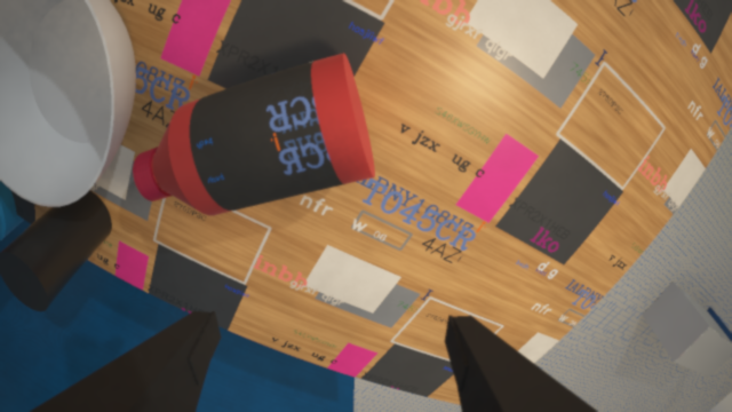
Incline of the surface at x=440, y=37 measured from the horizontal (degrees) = 0°
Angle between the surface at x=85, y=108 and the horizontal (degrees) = 0°
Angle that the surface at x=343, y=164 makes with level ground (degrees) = 23°
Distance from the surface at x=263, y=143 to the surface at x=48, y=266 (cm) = 17cm
